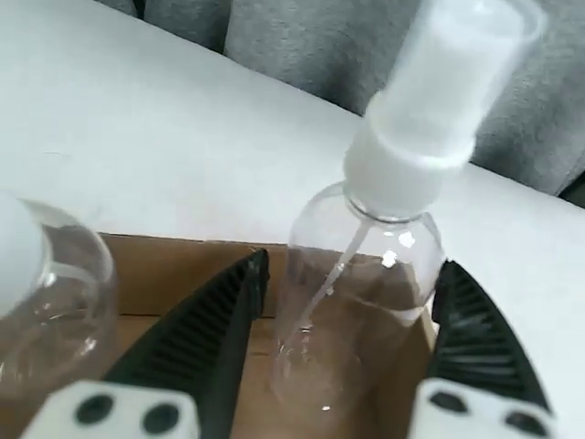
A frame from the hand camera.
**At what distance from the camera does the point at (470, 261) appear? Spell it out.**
twenty-five centimetres

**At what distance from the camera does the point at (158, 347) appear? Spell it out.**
nine centimetres

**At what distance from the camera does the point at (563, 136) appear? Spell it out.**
twenty-six centimetres

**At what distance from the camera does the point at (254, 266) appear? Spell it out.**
thirteen centimetres

